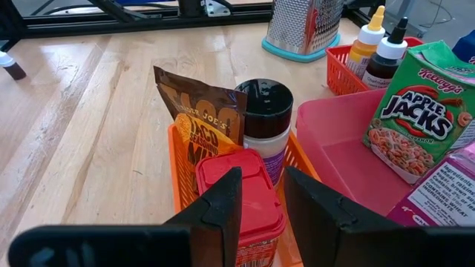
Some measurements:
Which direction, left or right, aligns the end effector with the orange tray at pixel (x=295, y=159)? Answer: Right
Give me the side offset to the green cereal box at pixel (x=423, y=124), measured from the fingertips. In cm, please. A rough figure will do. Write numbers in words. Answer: Right sixteen centimetres
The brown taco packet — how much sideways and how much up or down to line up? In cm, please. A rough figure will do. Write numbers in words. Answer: Left three centimetres, then up one centimetre
